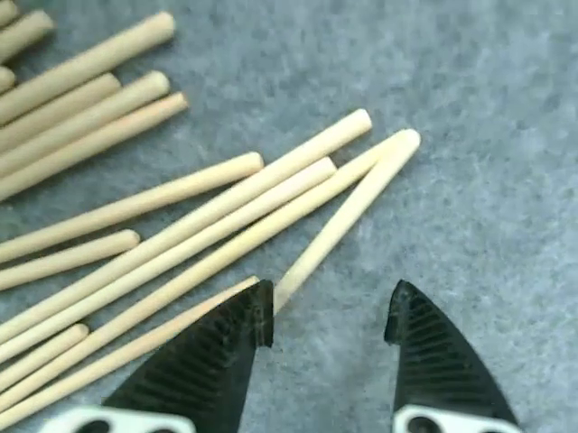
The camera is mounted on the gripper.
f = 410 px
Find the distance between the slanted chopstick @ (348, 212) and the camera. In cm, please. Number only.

11.5

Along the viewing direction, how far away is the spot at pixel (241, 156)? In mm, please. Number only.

114

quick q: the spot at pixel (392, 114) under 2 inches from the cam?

no

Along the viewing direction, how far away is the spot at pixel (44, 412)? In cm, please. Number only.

15.7

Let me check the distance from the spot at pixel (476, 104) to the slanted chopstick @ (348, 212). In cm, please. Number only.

4.4

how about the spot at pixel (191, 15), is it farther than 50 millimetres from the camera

yes

